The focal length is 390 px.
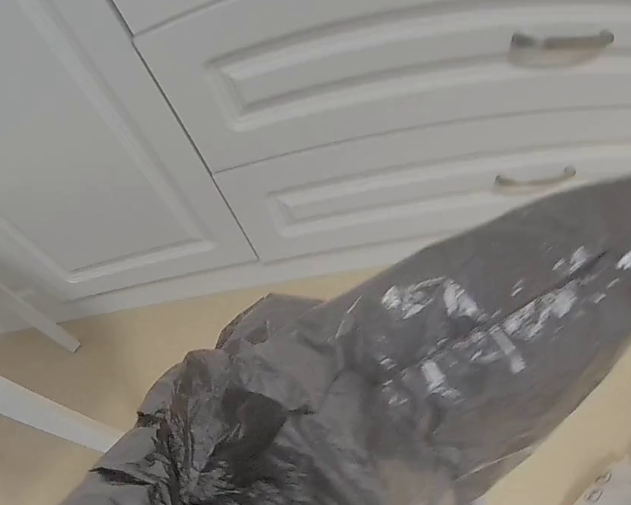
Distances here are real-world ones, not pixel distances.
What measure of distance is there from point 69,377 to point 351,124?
0.697 metres

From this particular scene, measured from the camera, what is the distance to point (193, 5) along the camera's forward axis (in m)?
0.321

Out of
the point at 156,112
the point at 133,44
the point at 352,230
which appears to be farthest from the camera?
the point at 352,230

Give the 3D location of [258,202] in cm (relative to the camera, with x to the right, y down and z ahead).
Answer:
(-7.4, -6.7, 51.8)

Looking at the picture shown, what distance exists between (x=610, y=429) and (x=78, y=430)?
2.168 ft

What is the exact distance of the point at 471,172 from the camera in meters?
0.490

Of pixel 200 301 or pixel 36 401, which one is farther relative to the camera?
pixel 200 301

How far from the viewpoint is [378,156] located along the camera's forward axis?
1.544 feet

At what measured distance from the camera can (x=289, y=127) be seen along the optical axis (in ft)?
1.420

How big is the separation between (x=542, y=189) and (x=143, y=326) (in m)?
0.705

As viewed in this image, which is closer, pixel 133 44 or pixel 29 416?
pixel 29 416

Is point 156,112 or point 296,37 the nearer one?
point 296,37

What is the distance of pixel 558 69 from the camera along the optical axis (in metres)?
0.373

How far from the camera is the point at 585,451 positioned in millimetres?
412

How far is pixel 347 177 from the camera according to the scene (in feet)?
1.622

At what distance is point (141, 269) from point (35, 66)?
0.363 meters

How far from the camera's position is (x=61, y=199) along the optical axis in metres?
0.480

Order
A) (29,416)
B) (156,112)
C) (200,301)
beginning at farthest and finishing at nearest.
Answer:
(200,301), (156,112), (29,416)

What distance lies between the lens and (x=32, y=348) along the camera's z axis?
74.3 cm

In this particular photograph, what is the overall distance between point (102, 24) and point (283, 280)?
1.516 feet

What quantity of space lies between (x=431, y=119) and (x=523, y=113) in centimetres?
10.6

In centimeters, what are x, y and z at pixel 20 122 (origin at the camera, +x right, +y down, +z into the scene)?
(-33.3, -16.7, 37.9)

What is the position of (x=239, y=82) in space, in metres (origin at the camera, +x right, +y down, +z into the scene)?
(-0.073, -0.173, 0.386)
